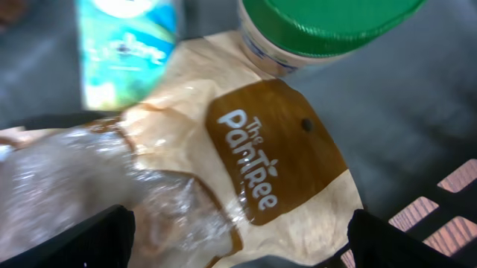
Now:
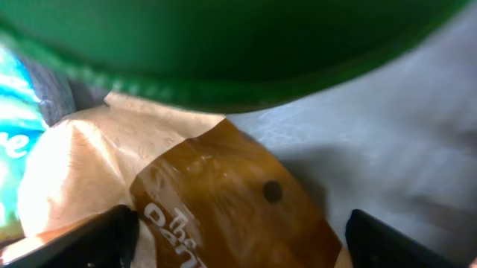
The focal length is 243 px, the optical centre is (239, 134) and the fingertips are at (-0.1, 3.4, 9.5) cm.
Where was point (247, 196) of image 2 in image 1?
[292, 123]
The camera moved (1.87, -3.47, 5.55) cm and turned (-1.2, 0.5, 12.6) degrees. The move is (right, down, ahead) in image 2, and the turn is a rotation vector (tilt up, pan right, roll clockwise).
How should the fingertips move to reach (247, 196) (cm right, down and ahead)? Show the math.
In image 1: (292, 123)
Lens distortion: small
Without the rotation = (292, 123) rotated by (1.2, -0.5, -12.6) degrees = (286, 107)
Disparity in y = 107 - 196 = -89 px
Pixels from centre = 107 - 134 = -27 px
Depth = (focal length · move down - pixels from centre · move ahead) / disparity = (243 · (-3.47) - (-27) · 5.55) / (-89) = (-843.21 - (-149.85)) / (-89) = -693.36 / (-89) = 7.8 cm
Right of the camera = (x - centre x) · depth / focal length = (247 - 239) · 7.8 / 243 = 0.3 cm
Down from the camera = (y - centre y) · depth / focal length = (196 - 134) · 7.8 / 243 = 2.0 cm
From the fingertips = (right, down, depth) - fingertips = (0.3, 2.0, 7.8) - (-0.1, 3.4, 9.5) = (0.4, -1.4, -1.7) cm
Is that point where the fingertips would close? no
